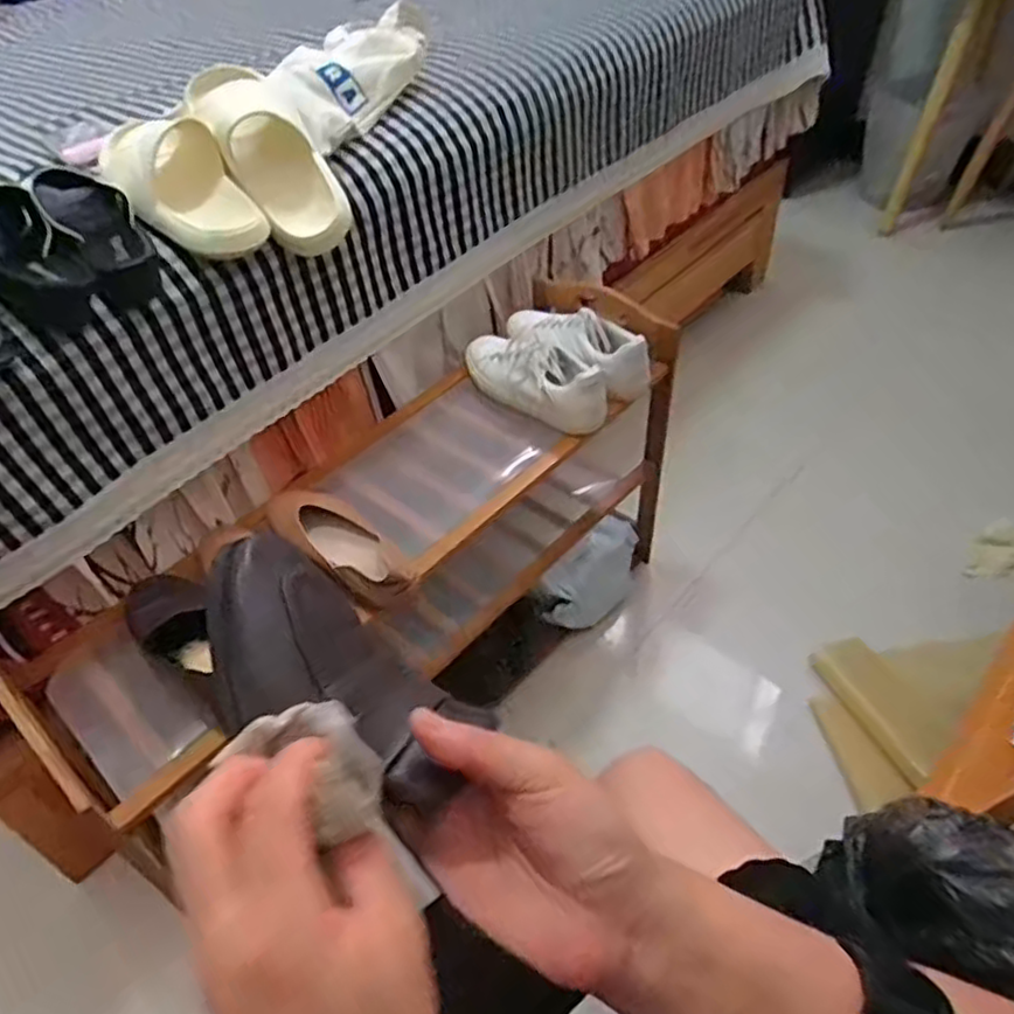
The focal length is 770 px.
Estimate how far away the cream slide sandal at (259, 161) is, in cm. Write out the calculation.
Edge pixels: (212, 67), (336, 247)
Actual span across the view ≈ 24.5 cm
Apparent span = √((336 - 212)² + (247 - 67)²) = 219 px
Distance from the camera = focal length × actual span / apparent span = 770 × 24.5 / 219 = 86.1 cm
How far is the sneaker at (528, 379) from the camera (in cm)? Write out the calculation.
Edge pixels: (465, 350), (607, 417)
Actual span across the view ≈ 21.1 cm
Apparent span = √((607 - 465)² + (417 - 350)²) = 157 px
Distance from the camera = focal length × actual span / apparent span = 770 × 21.1 / 157 = 103.5 cm
